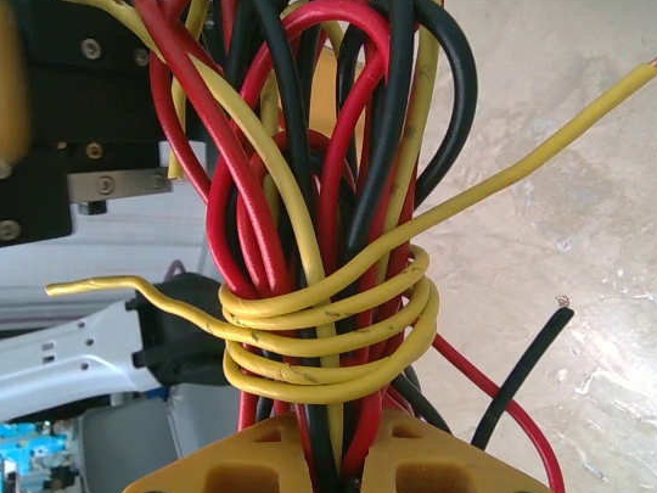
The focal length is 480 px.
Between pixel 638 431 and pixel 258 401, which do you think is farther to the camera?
pixel 638 431

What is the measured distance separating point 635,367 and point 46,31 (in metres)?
0.25

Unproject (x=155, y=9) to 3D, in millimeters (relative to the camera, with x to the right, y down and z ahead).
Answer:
(-26, -36, 74)

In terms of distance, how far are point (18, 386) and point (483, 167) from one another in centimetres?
35.4

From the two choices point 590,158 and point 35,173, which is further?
point 590,158

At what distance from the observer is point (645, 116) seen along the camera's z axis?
0.677 ft

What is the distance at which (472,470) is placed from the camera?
67mm

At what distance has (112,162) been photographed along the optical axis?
0.15m

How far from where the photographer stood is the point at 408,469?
0.231ft

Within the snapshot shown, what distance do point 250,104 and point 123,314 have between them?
0.34 m

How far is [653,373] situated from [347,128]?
0.20 metres

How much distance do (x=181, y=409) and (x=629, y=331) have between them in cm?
83.6

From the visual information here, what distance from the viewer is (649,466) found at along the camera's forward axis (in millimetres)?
202

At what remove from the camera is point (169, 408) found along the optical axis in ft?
3.18

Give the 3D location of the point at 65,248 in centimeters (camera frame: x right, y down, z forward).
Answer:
(-36.1, 0.4, 65.9)

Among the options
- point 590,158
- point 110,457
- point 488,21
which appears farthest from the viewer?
point 110,457

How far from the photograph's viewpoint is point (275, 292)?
0.244 feet

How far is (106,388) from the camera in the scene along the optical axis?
36.3 centimetres

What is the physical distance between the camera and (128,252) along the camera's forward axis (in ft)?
2.30

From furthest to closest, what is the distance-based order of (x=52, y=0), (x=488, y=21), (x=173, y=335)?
(x=173, y=335), (x=488, y=21), (x=52, y=0)

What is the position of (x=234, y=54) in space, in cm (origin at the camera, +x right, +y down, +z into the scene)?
(-1.5, -3.1, 7.8)

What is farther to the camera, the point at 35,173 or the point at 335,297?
the point at 35,173

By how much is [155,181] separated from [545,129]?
7.68 inches
